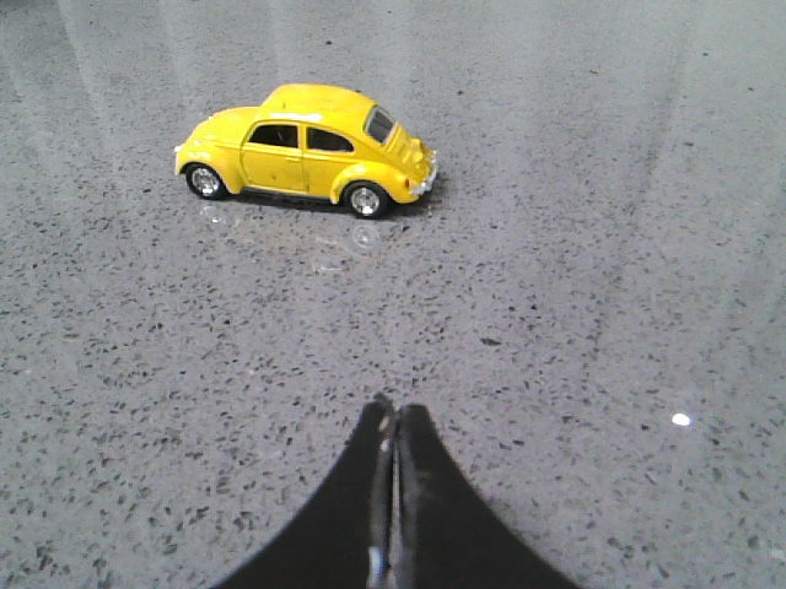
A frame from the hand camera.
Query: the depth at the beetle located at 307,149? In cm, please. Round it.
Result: 24 cm
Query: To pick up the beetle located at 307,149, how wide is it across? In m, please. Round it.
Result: 0.05 m
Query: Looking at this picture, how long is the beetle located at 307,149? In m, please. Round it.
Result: 0.11 m
